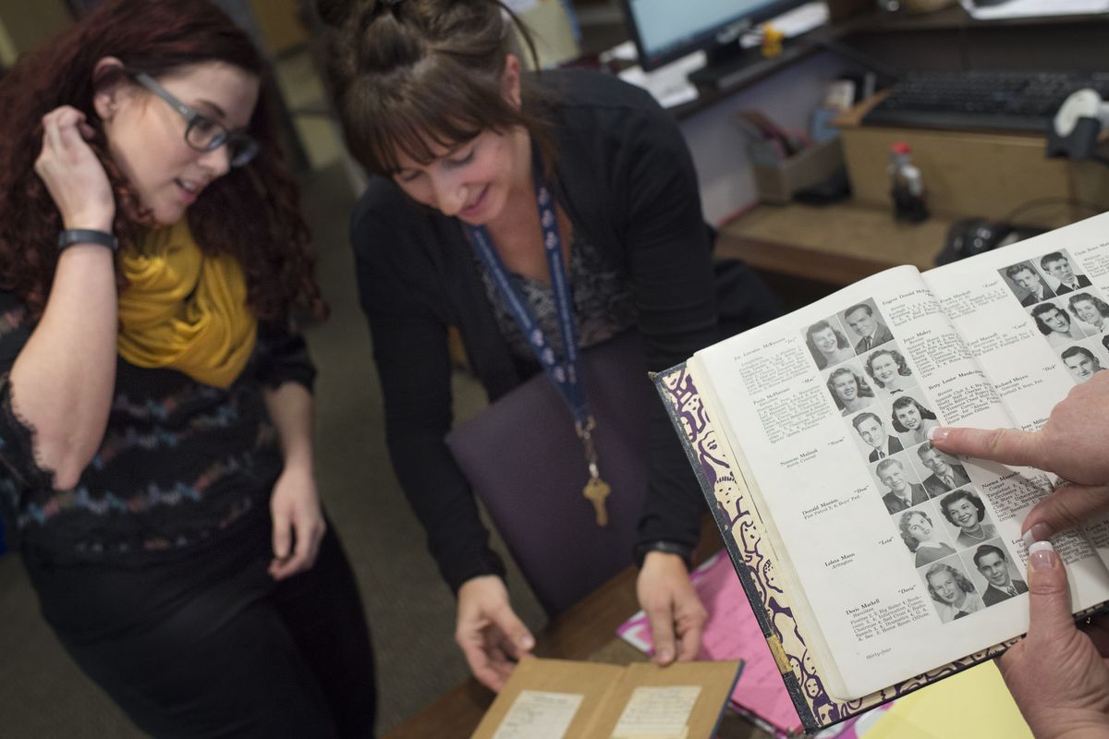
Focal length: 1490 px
**Tell me the distance between the key pendant necklace located at column 539, row 343 and the cardboard box located at column 798, row 172. Tell me briefly.**
approx 0.84m

**How long is the eyeglasses in actual size? Tell me briefly.**
Looks like 0.16m.

**Tell me how far into the scene the cardboard box located at column 798, row 172 sits, measured from the camera. Answer in a sentence.**
It's about 2.43m away.

